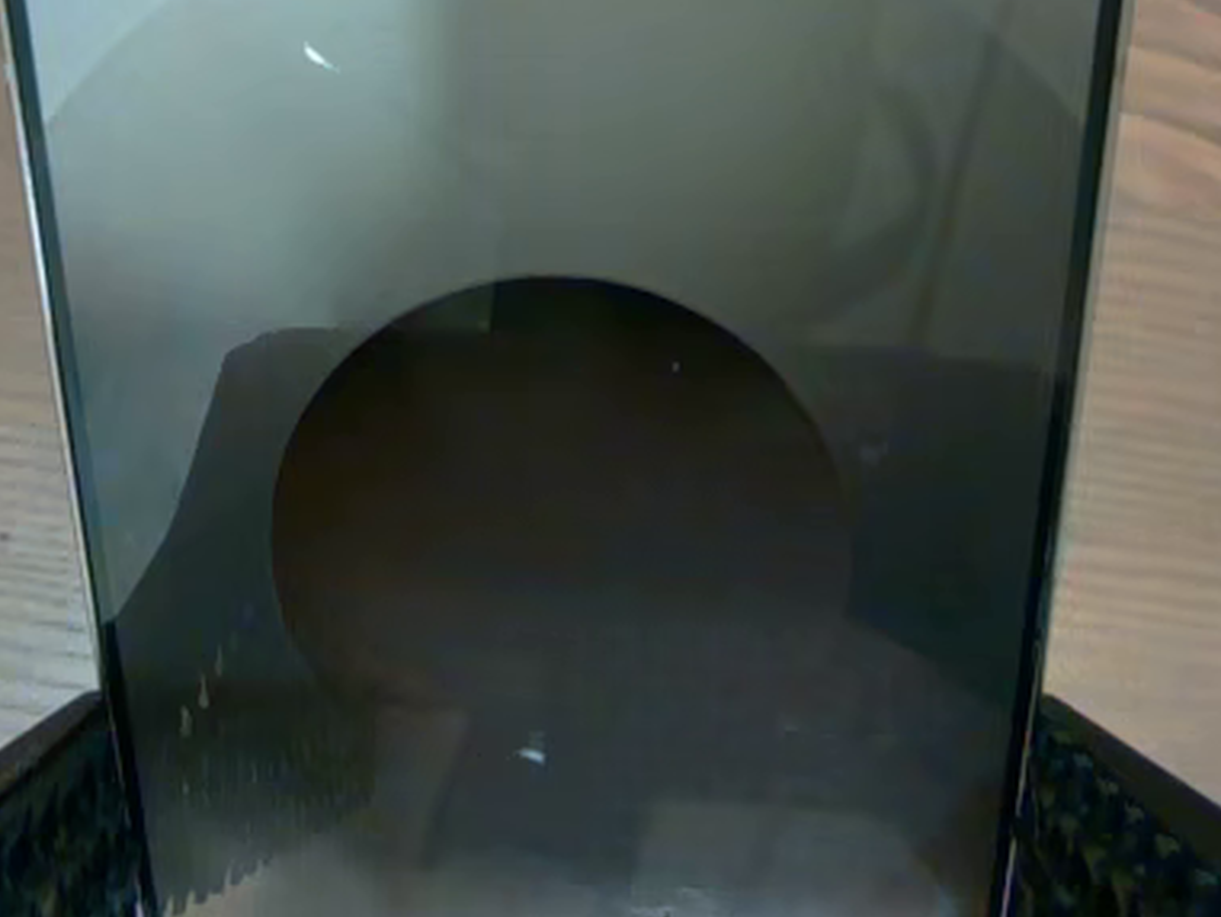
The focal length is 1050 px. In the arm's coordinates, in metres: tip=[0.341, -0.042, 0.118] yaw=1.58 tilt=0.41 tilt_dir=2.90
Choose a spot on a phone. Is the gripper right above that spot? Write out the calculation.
Phone: at (568, 155)
Going straight down, the gripper lands at: (578, 755)
Gap right in the picture ≈ -0.004 m
Gap up in the picture ≈ 0.051 m
Picture right, in the arm's axes = (cos(yaw), sin(yaw)) = (cos(1.58), sin(1.58)) = (-0.009, 1.000)
Picture up, in the arm's axes = (-sin(yaw), cos(yaw)) = (-1.000, -0.009)
Move = gap right × picture right + gap up × picture up = -0.004 × (-0.009, 1.000) + 0.051 × (-1.000, -0.009) = (-0.051, -0.004) m
New position = tip + move = (0.341, -0.042) + (-0.051, -0.004) = (0.290, -0.046) m
Distance to move = √((-0.051)² + (-0.004)²) = 0.051 m
Lined up (within 0.02 m)? 0.051 ≥ 0.02, so no
